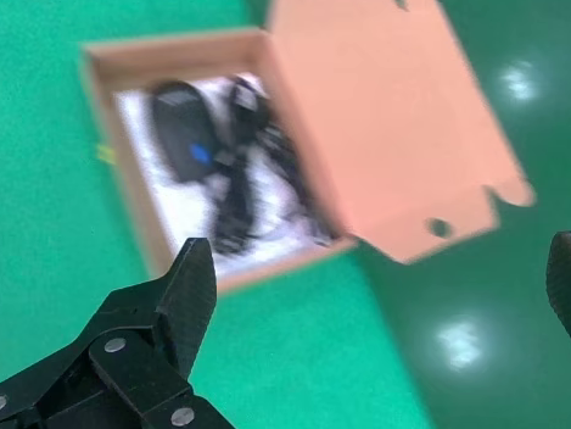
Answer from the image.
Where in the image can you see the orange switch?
I can't spot any orange switch.
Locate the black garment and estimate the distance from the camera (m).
I can't see the black garment here.
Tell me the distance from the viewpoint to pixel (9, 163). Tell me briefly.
I'd say 0.481 metres.
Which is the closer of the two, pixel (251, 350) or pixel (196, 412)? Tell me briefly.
Closer: pixel (196, 412)
